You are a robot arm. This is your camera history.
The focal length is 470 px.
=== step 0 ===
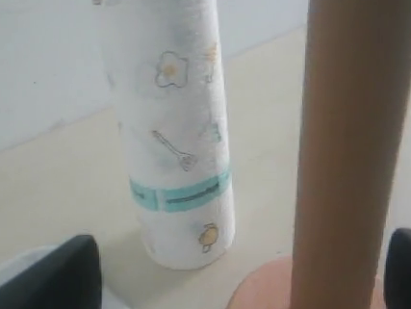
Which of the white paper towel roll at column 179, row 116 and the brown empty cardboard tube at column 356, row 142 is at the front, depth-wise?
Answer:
In the depth comparison of the white paper towel roll at column 179, row 116 and the brown empty cardboard tube at column 356, row 142, the closer one is the brown empty cardboard tube.
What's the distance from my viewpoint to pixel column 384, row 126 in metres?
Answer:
Pixel column 384, row 126 has a depth from the camera of 0.208 m.
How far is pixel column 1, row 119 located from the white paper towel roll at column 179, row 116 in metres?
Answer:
From pixel column 1, row 119 to the white paper towel roll at column 179, row 116 it is 0.327 m.
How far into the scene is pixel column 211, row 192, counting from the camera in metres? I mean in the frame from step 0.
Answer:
The scene depth at pixel column 211, row 192 is 0.362 m.
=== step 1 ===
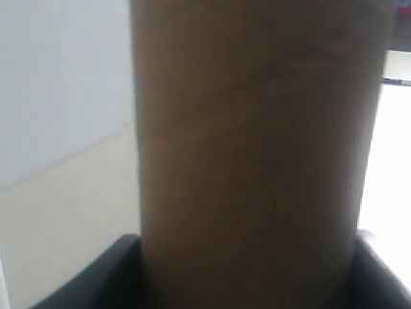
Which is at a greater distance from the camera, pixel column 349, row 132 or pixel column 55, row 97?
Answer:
Between pixel column 349, row 132 and pixel column 55, row 97, the object deeper in the scene is pixel column 55, row 97.
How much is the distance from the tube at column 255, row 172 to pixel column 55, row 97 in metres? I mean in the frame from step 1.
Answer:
As the crow flies, the tube at column 255, row 172 to pixel column 55, row 97 is 0.621 m.
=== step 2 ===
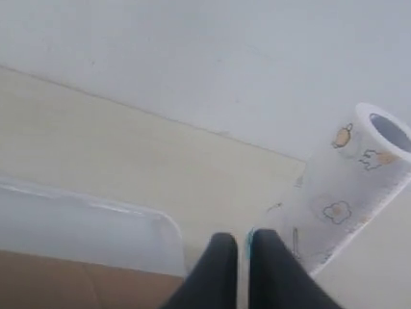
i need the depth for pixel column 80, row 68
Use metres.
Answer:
The image puts pixel column 80, row 68 at a depth of 0.623 m.
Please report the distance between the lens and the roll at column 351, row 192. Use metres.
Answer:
The roll at column 351, row 192 appears at a camera distance of 0.401 m.
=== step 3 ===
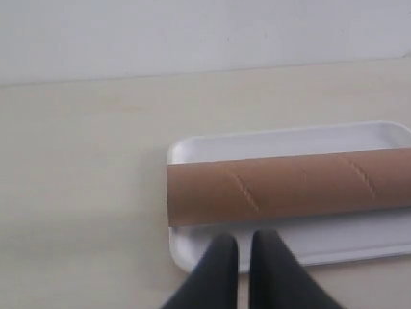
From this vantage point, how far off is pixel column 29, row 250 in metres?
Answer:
In this image, the depth of pixel column 29, row 250 is roughly 0.390 m.
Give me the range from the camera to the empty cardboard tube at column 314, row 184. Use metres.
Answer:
The empty cardboard tube at column 314, row 184 is at a depth of 0.370 m.
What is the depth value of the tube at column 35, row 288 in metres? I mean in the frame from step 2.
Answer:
The distance between the lens and the tube at column 35, row 288 is 0.365 m.
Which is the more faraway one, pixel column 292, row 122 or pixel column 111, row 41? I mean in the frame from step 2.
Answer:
Comparing how far pixel column 292, row 122 and pixel column 111, row 41 are from the camera, the farther is pixel column 292, row 122.
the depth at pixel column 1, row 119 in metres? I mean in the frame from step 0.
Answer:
In camera coordinates, pixel column 1, row 119 has a depth of 0.568 m.
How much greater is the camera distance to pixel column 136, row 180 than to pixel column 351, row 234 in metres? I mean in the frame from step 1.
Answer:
Taking pixel column 351, row 234 as the reference, pixel column 136, row 180 is farther away by 0.543 m.
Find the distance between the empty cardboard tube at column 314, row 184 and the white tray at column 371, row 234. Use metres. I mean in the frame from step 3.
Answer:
As the crow flies, the empty cardboard tube at column 314, row 184 to the white tray at column 371, row 234 is 0.065 m.
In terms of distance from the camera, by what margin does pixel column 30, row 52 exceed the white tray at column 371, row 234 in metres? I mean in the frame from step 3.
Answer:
The camera's distance to pixel column 30, row 52 is greater than its distance to the white tray at column 371, row 234 by 0.259 m.
